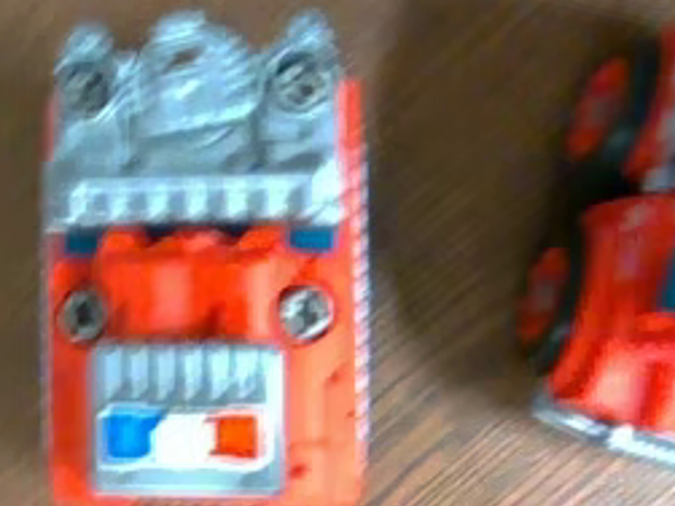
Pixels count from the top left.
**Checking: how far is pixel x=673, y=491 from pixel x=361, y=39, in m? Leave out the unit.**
0.129

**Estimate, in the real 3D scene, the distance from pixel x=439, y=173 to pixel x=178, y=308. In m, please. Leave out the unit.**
0.095

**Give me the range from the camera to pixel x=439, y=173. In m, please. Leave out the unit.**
0.224

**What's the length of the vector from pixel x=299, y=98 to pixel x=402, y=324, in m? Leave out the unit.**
0.075

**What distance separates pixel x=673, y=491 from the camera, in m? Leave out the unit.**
0.221

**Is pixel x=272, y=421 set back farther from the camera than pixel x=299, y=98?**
No

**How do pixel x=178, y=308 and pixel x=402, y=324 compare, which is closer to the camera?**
pixel x=178, y=308

